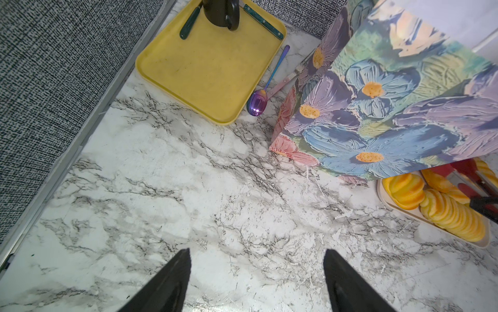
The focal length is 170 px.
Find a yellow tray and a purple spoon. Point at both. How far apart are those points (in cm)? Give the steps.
Yellow tray: pixel (210, 67), depth ≈ 37.3 cm
Purple spoon: pixel (257, 101), depth ≈ 36.3 cm
Gap across the image ≈ 12.4 cm
Depth gap = 37.3 - 36.3 = 1.0 cm
Distance = √(gap across the image² + depth gap²) = √(12.4² + 1.0²) = 12.4 cm
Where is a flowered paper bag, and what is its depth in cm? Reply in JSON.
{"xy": [391, 108], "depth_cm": 17.8}
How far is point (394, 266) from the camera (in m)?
0.36
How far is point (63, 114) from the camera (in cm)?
30.7
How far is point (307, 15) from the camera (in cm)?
46.7
